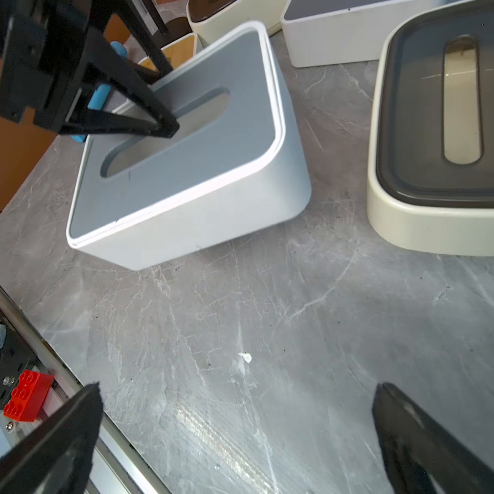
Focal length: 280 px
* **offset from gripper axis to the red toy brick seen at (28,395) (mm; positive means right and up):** -249, -210
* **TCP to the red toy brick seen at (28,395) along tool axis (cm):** 15.1
